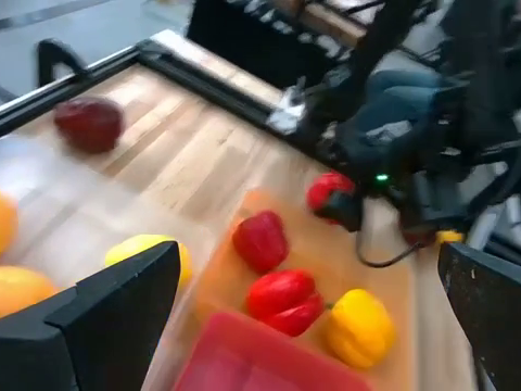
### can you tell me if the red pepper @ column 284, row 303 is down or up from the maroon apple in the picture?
Down.

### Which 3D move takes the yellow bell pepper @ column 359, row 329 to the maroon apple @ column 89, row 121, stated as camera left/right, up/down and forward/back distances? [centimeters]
34 cm to the left, 25 cm up, 5 cm forward.

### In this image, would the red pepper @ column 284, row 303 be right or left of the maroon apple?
Right.

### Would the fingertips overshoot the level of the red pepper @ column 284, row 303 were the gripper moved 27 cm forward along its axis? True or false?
True.

